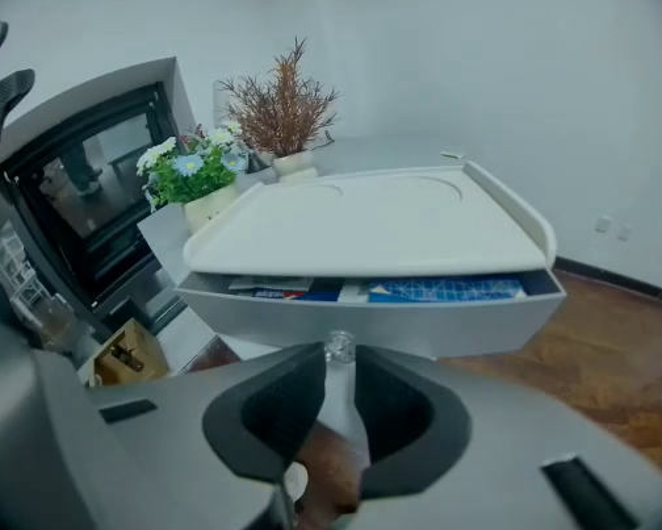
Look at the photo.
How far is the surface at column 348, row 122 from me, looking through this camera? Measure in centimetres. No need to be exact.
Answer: 97 centimetres.
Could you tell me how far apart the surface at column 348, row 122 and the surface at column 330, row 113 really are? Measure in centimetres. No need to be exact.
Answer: 12 centimetres.
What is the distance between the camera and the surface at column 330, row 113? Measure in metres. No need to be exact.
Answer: 0.91 metres.
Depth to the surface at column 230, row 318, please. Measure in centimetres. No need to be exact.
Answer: 14 centimetres.
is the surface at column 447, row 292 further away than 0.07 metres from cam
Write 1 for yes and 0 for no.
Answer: 1
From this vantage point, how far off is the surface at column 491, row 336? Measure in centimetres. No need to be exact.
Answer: 10 centimetres.
